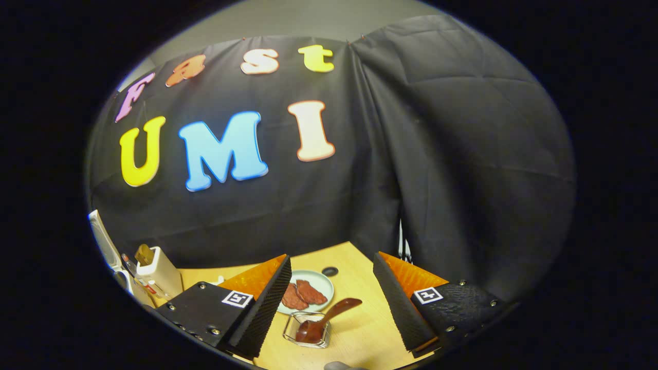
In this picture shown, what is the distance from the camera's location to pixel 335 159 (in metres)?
0.72

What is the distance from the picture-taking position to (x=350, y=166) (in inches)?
28.72

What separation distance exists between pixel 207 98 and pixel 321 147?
23.11 inches

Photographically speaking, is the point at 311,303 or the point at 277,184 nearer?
the point at 311,303

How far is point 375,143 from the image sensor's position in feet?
2.46

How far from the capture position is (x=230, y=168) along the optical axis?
542 mm

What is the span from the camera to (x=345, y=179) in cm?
72.1

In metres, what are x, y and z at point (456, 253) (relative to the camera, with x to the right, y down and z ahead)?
(0.524, 0.307, 0.479)

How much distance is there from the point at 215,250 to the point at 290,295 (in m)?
0.41

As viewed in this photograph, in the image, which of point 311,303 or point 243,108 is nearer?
point 311,303

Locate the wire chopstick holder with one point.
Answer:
(322, 345)

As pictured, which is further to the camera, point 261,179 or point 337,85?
point 337,85

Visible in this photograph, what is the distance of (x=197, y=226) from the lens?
486mm

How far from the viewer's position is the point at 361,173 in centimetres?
75.2

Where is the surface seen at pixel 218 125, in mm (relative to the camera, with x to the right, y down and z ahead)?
(-438, -278, 495)

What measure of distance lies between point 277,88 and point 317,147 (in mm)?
374

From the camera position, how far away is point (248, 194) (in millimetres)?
580

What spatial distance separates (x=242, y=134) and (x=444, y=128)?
0.79m
